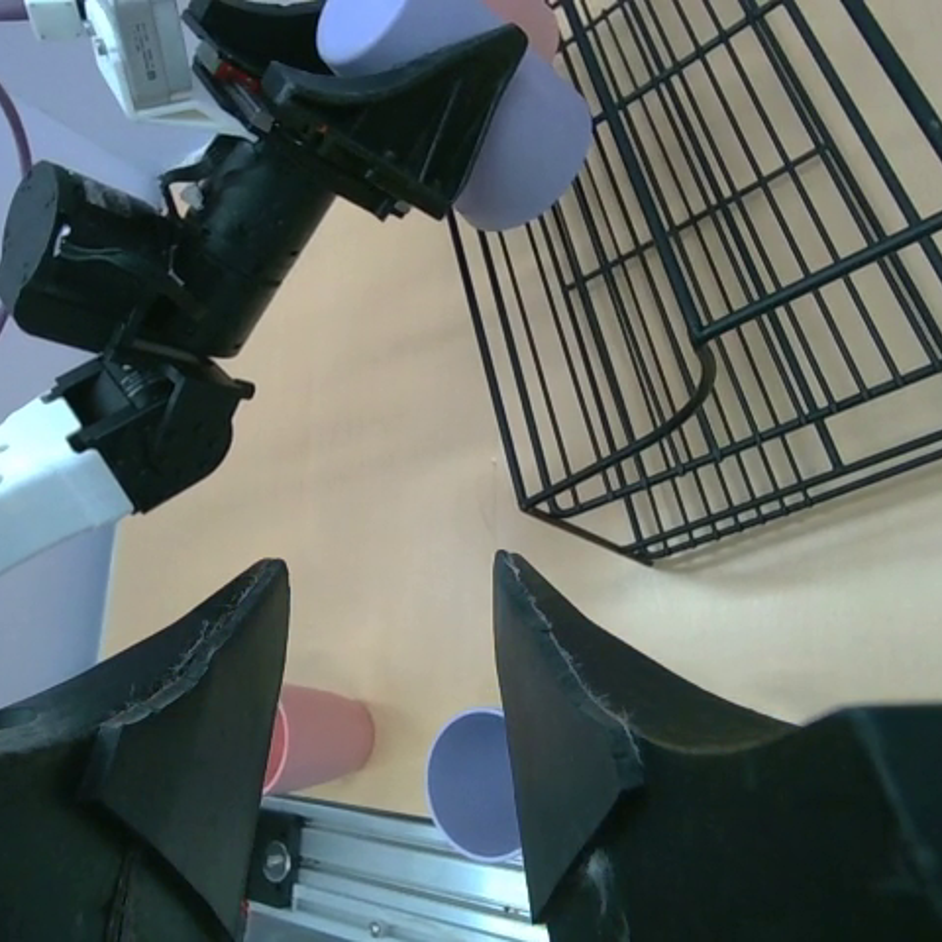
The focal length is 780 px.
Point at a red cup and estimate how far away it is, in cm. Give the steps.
Pixel: (322, 731)
Endpoints: (314, 785), (331, 694)
Size in pixels = √((331 − 314)² + (785 − 694)²) = 93 px
Actual size ≈ 6.2 cm
Depth = focal length × actual size / size in pixels = 780 × 6.2 / 93 = 52.0 cm
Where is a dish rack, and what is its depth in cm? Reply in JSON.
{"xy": [807, 165], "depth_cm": 48.6}
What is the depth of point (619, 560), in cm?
50.4
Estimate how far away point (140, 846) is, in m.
0.071
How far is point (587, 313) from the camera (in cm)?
55.4
